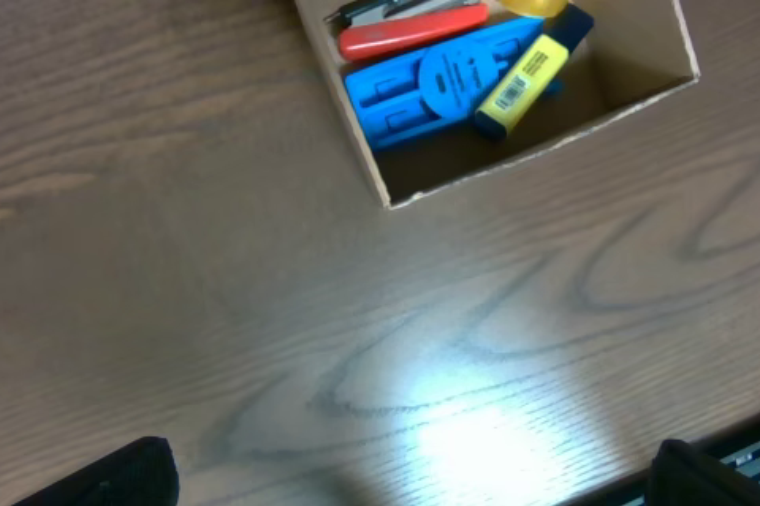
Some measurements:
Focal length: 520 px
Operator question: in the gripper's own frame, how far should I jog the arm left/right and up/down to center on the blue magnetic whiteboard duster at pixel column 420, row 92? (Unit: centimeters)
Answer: right by 0.9, up by 3.7
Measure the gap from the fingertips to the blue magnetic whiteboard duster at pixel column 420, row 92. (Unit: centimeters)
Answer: 29.2
